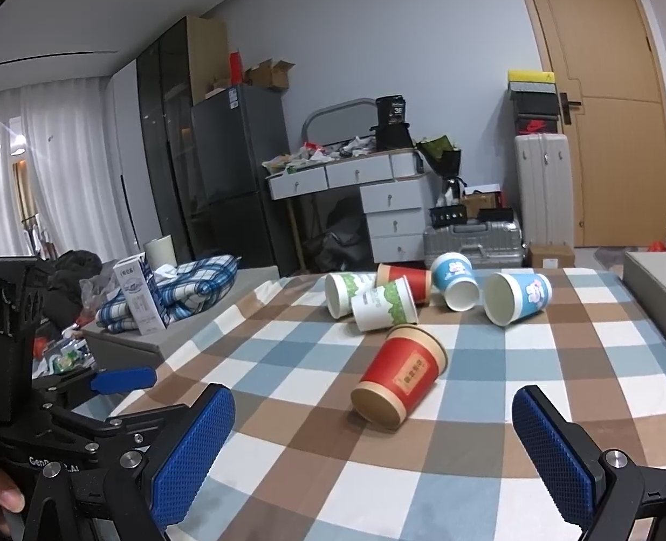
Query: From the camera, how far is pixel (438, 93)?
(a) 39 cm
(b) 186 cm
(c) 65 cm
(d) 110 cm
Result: b
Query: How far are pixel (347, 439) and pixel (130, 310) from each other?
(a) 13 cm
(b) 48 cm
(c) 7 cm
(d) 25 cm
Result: b
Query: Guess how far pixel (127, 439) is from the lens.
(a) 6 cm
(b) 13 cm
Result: b
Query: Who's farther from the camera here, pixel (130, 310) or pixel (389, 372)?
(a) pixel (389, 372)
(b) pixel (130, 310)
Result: b
